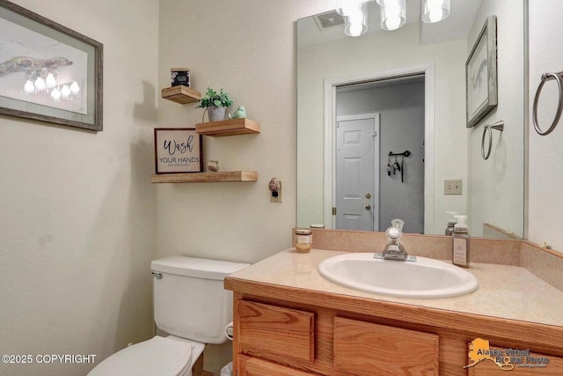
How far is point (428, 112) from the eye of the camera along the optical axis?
117 centimetres

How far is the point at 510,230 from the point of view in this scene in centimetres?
105

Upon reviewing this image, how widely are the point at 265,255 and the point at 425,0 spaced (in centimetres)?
138

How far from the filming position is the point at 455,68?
1129mm

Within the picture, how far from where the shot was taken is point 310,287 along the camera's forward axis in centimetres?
82

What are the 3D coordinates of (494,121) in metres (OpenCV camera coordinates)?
(0.82, -0.25, 1.08)

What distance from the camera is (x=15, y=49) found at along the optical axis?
3.81ft

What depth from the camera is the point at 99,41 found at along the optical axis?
1480 mm

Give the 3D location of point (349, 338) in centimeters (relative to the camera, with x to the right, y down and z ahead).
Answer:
(18, 40, 75)

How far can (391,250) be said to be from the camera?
108 cm

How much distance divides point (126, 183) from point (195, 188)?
39 centimetres

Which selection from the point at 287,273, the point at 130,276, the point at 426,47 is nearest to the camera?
the point at 287,273

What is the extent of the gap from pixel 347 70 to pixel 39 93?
139 cm

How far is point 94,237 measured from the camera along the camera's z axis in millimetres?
1467

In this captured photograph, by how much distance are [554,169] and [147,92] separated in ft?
6.50

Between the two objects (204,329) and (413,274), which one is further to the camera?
(204,329)

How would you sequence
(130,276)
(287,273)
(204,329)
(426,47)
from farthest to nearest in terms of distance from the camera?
(130,276)
(204,329)
(426,47)
(287,273)

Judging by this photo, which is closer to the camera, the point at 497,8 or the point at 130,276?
the point at 497,8

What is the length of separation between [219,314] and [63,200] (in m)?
0.93

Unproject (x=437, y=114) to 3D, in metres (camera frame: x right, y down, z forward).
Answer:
(0.65, -0.30, 1.16)

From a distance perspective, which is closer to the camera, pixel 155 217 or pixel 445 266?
pixel 445 266

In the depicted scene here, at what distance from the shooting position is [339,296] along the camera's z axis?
76 centimetres

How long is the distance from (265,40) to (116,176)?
44.1 inches
